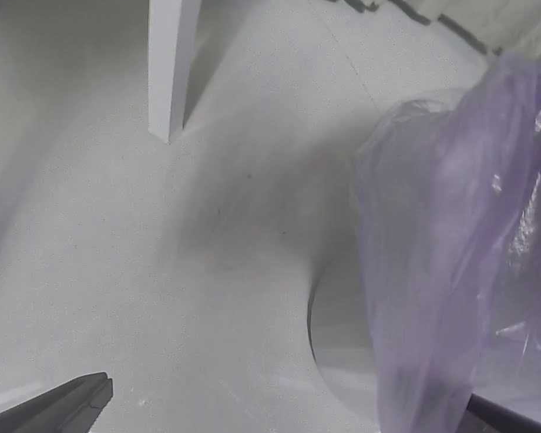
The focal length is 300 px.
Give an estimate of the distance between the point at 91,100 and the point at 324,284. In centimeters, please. It comes to 30.6 cm.
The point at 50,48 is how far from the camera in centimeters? It's 28.8 cm away.
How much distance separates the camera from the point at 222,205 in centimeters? Close to 27.5 cm.
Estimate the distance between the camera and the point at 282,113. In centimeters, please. Estimated at 34.9 cm.
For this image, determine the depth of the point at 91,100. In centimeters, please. Looks like 27.8 cm.
